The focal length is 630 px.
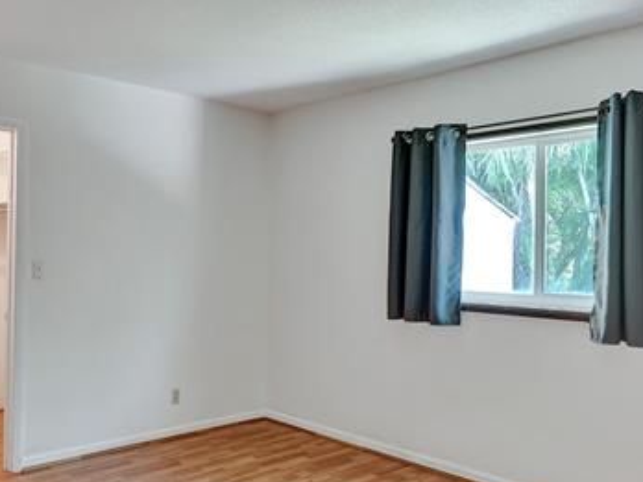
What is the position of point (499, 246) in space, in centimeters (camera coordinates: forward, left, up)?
(399, -99, -4)

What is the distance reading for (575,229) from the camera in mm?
3686

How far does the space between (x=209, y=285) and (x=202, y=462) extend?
4.34 feet

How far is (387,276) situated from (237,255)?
3.91 feet

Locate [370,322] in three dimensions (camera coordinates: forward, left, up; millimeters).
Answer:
(4426, -291, -556)

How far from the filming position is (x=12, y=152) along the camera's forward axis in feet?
11.3

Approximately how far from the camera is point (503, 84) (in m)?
3.85

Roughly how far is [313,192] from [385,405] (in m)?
1.60

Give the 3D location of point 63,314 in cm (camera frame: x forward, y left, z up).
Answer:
(367, 161, -46)

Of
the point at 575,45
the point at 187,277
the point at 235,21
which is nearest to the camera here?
the point at 235,21

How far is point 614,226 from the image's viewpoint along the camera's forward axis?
3323mm

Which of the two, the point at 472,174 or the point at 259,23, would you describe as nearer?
the point at 259,23

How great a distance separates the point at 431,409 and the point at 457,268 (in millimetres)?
896

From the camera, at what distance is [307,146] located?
484 cm

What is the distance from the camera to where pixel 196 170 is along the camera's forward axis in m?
4.53

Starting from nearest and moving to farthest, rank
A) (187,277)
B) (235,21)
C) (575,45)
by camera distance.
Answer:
(235,21) < (575,45) < (187,277)

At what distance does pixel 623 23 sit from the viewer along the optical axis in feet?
10.9

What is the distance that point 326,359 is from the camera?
4661 mm

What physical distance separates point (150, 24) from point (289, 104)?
1908mm

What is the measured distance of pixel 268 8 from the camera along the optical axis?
9.47 feet

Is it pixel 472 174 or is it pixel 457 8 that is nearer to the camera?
pixel 457 8

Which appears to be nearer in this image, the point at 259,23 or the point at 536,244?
the point at 259,23

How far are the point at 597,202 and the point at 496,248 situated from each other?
0.66 m
